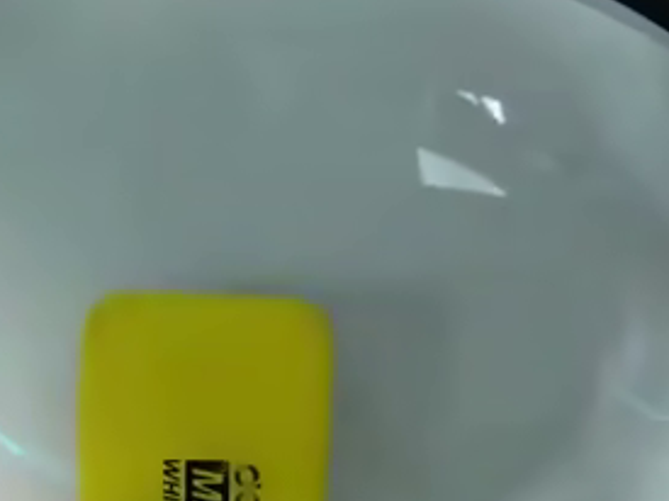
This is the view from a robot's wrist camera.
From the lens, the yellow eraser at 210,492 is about 79 mm away.
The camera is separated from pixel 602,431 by 145 mm.
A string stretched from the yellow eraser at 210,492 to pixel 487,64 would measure 159 mm.
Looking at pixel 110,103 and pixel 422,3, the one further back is pixel 422,3.
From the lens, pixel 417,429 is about 127 mm away.
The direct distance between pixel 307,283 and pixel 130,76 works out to 77 mm.
